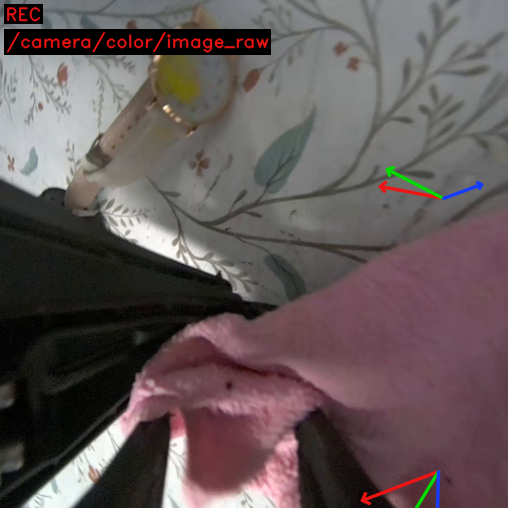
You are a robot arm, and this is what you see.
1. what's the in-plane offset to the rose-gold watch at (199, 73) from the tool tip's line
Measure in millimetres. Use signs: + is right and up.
(-15, 95)
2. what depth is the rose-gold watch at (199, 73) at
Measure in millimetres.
108
